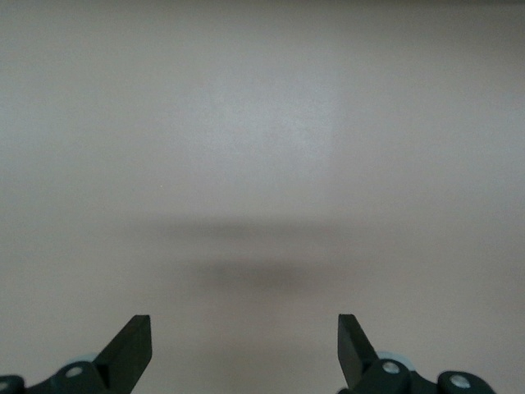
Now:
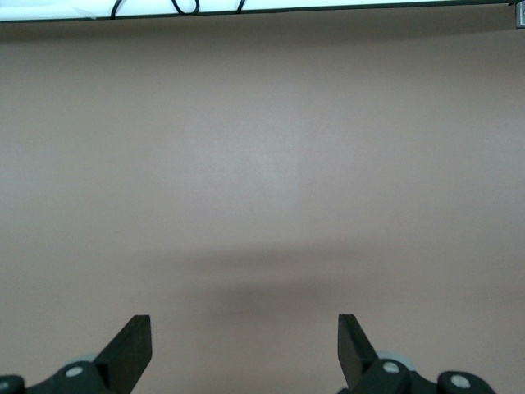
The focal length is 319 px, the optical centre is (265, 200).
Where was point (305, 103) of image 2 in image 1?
[346, 68]
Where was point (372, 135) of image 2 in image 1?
[412, 109]
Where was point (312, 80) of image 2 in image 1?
[355, 43]
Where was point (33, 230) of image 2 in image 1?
[43, 179]
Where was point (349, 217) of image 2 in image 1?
[379, 194]
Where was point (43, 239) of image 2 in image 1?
[54, 190]
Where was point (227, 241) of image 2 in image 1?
[250, 208]
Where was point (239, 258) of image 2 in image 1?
[260, 226]
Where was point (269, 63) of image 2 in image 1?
[311, 19]
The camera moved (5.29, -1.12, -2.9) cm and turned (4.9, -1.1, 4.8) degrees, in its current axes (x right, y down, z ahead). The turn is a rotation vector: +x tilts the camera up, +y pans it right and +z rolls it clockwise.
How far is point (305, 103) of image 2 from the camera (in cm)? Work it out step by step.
Same point in image 1: (346, 68)
Lens distortion: small
Corrected for the turn = (346, 68) rotated by (-4.9, 1.1, -4.8) degrees = (340, 92)
Shift in x = 340 - 305 = 35 px
Pixels from centre = 340 - 265 = 75 px
Depth = (focal length * move right - pixels from centre * move ahead) / shift = (319 * 5.29 - 75 * (-2.9)) / 35 = (1687.51 - (-217.5)) / 35 = 1905.01 / 35 = 54.4 cm
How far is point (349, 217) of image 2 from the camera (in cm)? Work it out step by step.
Same point in image 1: (379, 194)
Lens distortion: small
Corrected for the turn = (379, 194) rotated by (-4.9, 1.1, -4.8) degrees = (386, 211)
Shift in x = 386 - 349 = 37 px
Pixels from centre = 386 - 265 = 121 px
Depth = (focal length * move right - pixels from centre * move ahead) / shift = (319 * 5.29 - 121 * (-2.9)) / 37 = (1687.51 - (-350.9)) / 37 = 2038.41 / 37 = 55.1 cm
